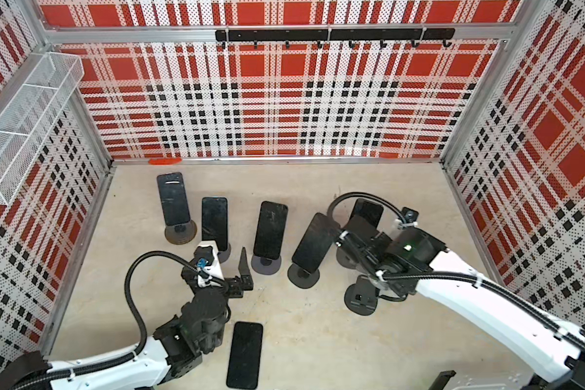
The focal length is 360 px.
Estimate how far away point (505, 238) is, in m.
0.991
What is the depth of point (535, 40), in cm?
87.8
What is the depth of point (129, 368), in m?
0.530
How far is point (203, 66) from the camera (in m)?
1.012
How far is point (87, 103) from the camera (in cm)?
108.6
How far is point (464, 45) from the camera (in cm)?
96.0
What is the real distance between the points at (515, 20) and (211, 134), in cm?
89.2
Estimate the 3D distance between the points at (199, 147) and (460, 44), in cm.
84.3
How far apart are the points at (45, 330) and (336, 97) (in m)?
1.033
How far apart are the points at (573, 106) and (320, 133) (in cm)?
65.2
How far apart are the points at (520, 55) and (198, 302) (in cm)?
100.0
